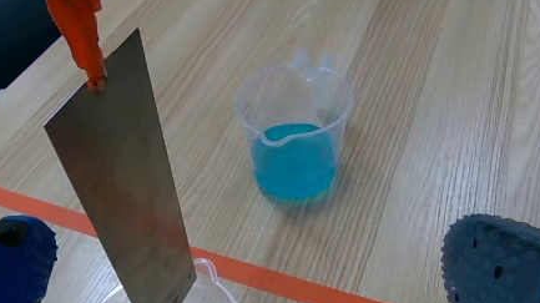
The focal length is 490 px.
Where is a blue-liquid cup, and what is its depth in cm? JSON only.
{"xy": [294, 107], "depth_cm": 45.2}
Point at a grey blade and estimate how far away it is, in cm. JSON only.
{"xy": [105, 135], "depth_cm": 14.1}
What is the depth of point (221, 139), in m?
0.498
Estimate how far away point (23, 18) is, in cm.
68.7
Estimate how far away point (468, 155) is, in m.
0.435
